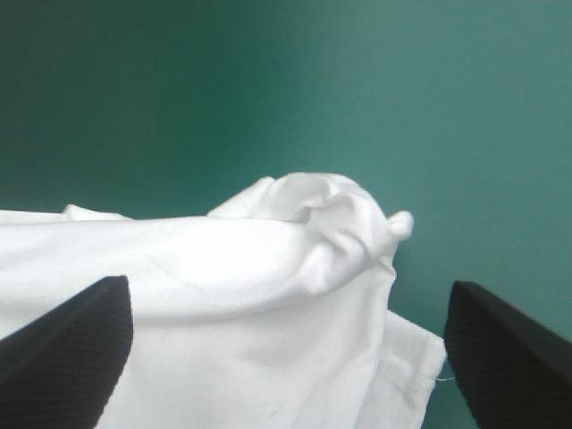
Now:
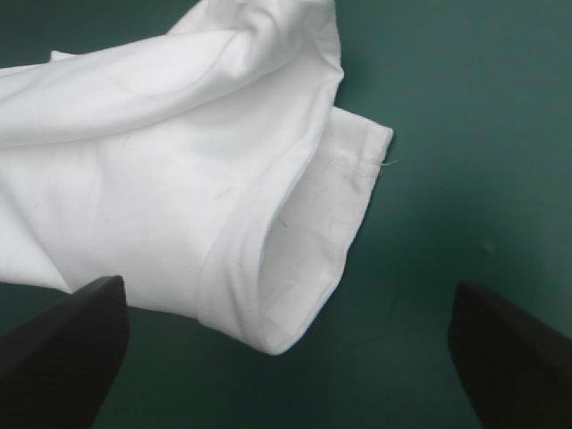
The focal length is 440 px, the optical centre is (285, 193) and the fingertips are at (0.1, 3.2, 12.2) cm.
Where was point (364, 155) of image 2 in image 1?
[421, 369]
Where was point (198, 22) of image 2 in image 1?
[251, 208]
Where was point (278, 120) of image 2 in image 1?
[336, 324]
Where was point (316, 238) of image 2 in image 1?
out of view
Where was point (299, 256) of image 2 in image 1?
out of view
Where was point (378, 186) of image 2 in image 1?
[432, 400]
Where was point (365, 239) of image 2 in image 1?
out of view
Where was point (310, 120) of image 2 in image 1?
[369, 328]
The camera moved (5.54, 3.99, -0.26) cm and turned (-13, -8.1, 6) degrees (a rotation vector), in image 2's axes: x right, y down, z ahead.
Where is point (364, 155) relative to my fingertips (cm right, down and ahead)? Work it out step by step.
Match in image 1: (421, 369)
Lens distortion: small
With the camera's turn undone = (421, 369) rotated by (13, 8.1, -6) degrees = (495, 250)
Shift in x = 495 - 364 = 131 px
Pixels from centre = 495 - 285 = 210 px
Depth = (focal length × move right - pixels from centre × move ahead) / shift = (440 × 5.54 - 210 × (-0.26)) / 131 = (2437.6 - (-54.6)) / 131 = 2492.2 / 131 = 19.0 cm
Right of the camera = (x - centre x) × depth / focal length = (364 - 285) × 19.0 / 440 = 3.4 cm
Down from the camera = (y - centre y) × depth / focal length = (155 - 193) × 19.0 / 440 = -1.6 cm
From the fingertips = (right, down, depth) - fingertips = (3.4, -1.6, 19.0) - (0.1, 3.2, 12.2) = (3.3, -4.8, 6.8) cm
Between the fingers? no
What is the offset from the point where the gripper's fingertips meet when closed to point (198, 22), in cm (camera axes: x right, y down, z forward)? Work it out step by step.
Match in image 1: (251, 208)
Lens distortion: small
With the camera's turn undone = (251, 208) rotated by (13, 8.1, -6) degrees = (310, 107)
Shift in x = 310 - 198 = 112 px
Pixels from centre = 310 - 285 = 25 px
Depth = (focal length × move right - pixels from centre × move ahead) / shift = (440 × 5.54 - 25 × (-0.26)) / 112 = (2437.6 - (-6.5)) / 112 = 2444.1 / 112 = 21.8 cm
Right of the camera ≈ -4.2 cm
Down from the camera ≈ -8.4 cm
From the fingertips = (right, down, depth) - fingertips = (-4.2, -8.4, 21.8) - (0.1, 3.2, 12.2) = (-4.3, -11.6, 9.6) cm
Between the fingers? no
